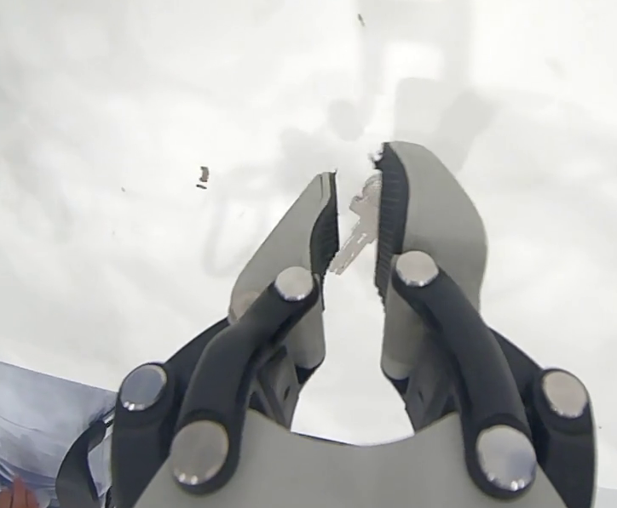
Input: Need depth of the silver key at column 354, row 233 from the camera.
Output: 17.4 centimeters.
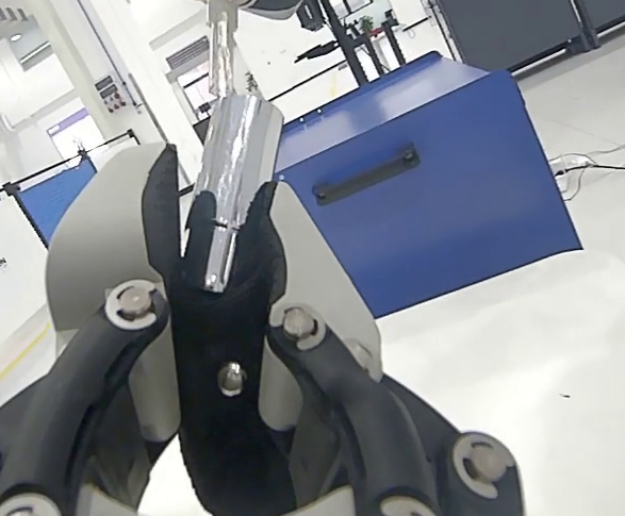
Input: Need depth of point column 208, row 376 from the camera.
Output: 11.2 centimeters.
